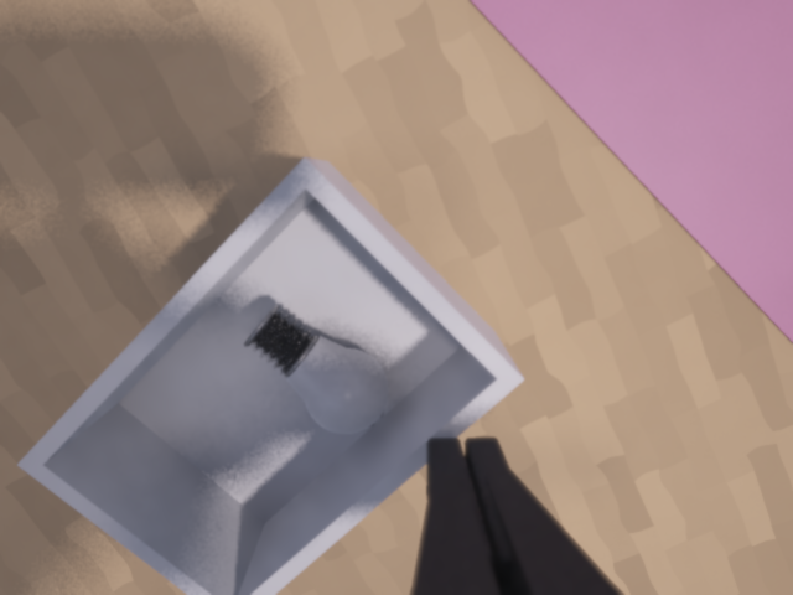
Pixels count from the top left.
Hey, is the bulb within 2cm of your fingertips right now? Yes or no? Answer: no
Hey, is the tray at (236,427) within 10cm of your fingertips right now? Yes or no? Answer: yes
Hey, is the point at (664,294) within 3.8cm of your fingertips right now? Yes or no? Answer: no
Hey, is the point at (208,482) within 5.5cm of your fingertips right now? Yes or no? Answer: no
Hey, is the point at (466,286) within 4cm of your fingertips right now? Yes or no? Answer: no
